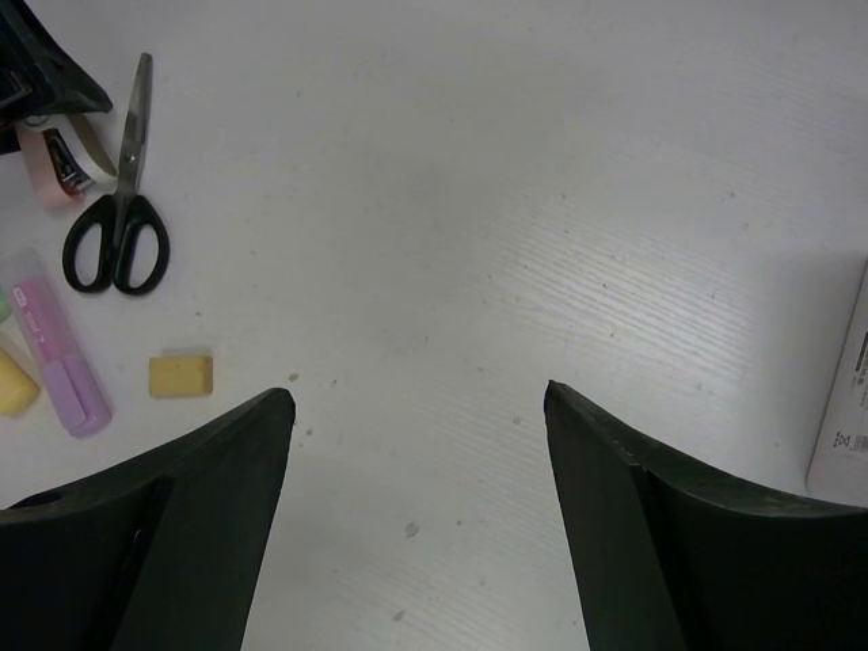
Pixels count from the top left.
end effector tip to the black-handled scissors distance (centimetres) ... 26.7
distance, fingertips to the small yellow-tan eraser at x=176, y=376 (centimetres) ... 20.7
